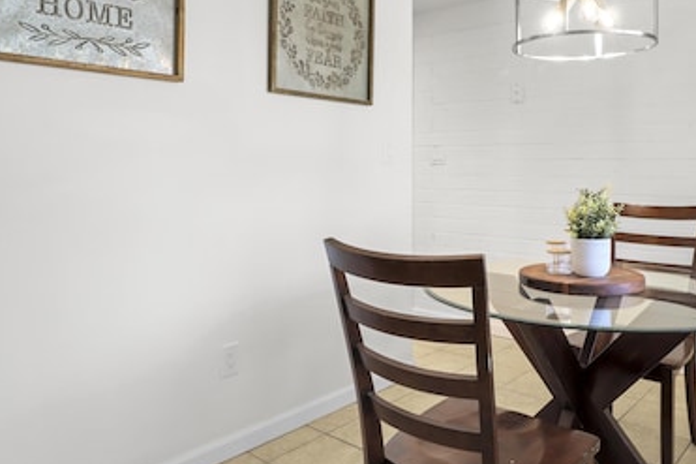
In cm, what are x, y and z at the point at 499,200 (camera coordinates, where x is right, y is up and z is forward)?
(108, 23, 394)

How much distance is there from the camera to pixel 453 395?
1179 millimetres

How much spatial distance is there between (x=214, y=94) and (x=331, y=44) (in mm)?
688

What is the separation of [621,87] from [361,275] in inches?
112

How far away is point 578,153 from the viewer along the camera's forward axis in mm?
3532

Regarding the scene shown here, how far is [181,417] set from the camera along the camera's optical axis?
2216 mm

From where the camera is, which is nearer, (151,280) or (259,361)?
(151,280)

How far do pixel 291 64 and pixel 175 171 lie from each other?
710 millimetres

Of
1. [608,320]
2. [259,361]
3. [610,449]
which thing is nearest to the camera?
[608,320]

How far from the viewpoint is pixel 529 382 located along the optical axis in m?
3.09

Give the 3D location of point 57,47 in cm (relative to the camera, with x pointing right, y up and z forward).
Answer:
(-86, 56, 177)

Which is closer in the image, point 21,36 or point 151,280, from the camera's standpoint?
point 21,36

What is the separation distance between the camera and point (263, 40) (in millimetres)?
2343

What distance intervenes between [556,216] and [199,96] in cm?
248

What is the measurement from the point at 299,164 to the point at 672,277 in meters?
1.57

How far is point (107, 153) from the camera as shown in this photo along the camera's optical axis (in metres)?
1.94

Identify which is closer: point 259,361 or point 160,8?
point 160,8

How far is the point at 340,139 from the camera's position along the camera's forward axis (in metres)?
2.75

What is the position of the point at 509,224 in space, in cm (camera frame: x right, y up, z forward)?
(113, 6, 391)

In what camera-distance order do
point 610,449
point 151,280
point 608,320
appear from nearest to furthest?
point 608,320
point 610,449
point 151,280

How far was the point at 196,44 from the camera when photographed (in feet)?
7.01

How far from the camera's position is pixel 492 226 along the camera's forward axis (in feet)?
13.1

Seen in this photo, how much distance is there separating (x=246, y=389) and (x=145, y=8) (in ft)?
4.88
